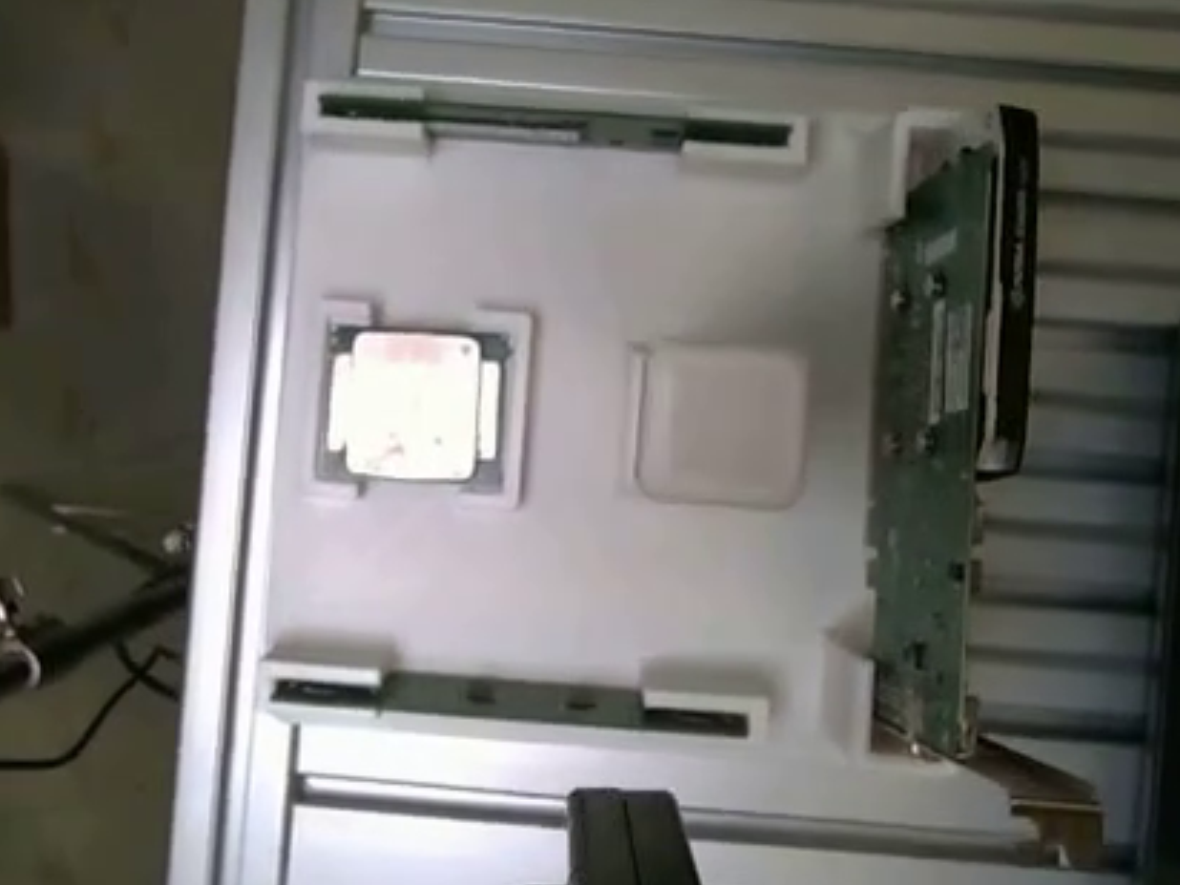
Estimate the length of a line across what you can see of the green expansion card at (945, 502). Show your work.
Actual size: about 14.9 cm
Edge pixels: (932, 750), (964, 147)
Size in the image = sqrt((964 - 932)^2 + (750 - 147)^2) = 604 px
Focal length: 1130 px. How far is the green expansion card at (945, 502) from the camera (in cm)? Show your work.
Depth = focal length * actual size / size in the image = 1130 * 14.9 / 604 = 27.9 cm
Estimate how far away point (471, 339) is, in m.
0.328
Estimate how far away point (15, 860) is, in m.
1.199
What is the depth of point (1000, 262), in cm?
26.5
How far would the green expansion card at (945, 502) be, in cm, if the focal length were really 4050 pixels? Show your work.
Depth = focal length * actual size / size in the image = 4050 * 14.9 / 604 = 99.9 cm
